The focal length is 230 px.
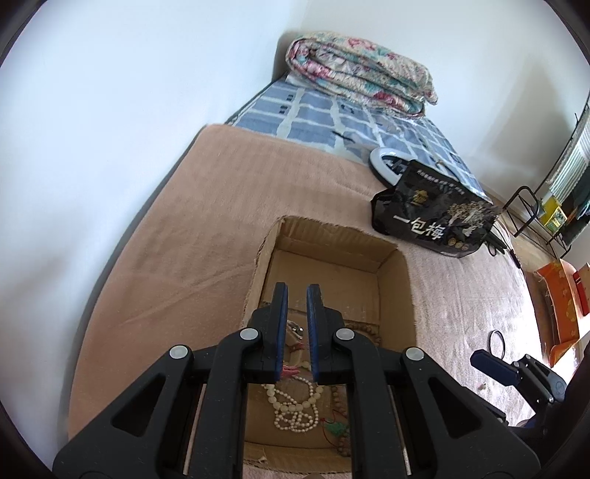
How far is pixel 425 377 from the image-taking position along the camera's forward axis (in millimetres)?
52

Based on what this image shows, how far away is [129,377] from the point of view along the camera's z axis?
0.514 feet

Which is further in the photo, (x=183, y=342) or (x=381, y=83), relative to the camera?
(x=381, y=83)

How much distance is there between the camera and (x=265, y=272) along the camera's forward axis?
0.267 meters

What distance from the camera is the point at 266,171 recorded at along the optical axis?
405 mm

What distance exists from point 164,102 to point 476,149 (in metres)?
2.074

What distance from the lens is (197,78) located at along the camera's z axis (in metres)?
0.319

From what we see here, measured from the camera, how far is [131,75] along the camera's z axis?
16.7 cm

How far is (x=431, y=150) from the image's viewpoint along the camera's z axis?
79.3 cm

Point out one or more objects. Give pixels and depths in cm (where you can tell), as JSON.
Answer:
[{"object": "small green pendant", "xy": [336, 429]}, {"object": "open cardboard box", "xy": [400, 280], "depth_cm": 25.6}]

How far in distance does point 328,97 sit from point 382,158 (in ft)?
1.684

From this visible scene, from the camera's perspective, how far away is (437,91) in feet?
3.676

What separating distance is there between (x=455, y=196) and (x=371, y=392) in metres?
0.358

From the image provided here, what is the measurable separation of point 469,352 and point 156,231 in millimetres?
521

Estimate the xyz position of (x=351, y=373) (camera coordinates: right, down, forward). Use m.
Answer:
(0.018, 0.047, 0.063)

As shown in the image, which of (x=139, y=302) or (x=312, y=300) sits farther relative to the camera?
(x=139, y=302)

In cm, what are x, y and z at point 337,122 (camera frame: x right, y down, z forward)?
(13.5, -35.7, 67.3)

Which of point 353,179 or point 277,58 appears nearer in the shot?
point 353,179
